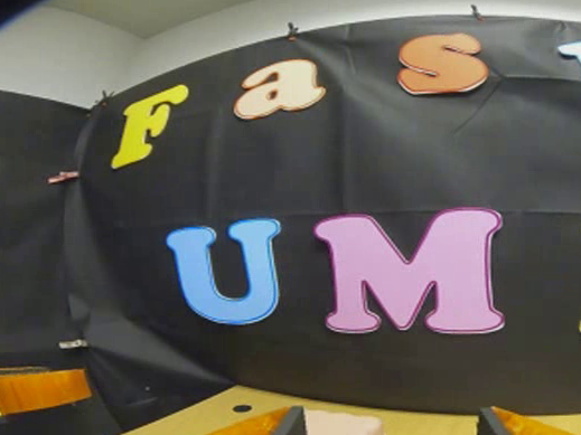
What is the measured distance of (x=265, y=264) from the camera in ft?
2.704

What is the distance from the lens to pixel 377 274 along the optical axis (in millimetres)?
684

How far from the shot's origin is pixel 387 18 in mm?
778

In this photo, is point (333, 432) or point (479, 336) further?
point (479, 336)

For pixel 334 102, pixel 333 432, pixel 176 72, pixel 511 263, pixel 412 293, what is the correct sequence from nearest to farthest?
pixel 333 432 < pixel 511 263 < pixel 412 293 < pixel 334 102 < pixel 176 72

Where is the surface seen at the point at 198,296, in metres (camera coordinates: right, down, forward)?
(-0.250, 0.224, 0.896)

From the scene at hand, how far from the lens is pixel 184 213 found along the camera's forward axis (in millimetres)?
888

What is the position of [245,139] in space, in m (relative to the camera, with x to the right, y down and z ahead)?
(-0.116, -0.218, 0.851)

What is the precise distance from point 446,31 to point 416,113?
0.891 ft

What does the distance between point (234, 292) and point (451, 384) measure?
22.48 inches

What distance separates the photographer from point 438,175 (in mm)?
648

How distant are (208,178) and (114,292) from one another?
478 millimetres

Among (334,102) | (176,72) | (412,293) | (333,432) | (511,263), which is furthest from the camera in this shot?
(176,72)

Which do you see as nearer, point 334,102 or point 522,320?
point 522,320

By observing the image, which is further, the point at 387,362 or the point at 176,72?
the point at 176,72

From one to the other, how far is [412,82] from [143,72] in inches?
29.51

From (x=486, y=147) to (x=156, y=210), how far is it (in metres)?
0.797

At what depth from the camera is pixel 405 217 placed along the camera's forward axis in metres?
0.669

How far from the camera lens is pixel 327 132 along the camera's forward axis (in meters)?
0.772

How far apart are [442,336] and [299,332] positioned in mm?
330

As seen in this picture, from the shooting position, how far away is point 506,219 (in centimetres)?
57.2

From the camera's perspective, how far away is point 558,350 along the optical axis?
491mm

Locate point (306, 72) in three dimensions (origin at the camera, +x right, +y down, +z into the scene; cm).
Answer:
(1.5, -40.6, 80.6)
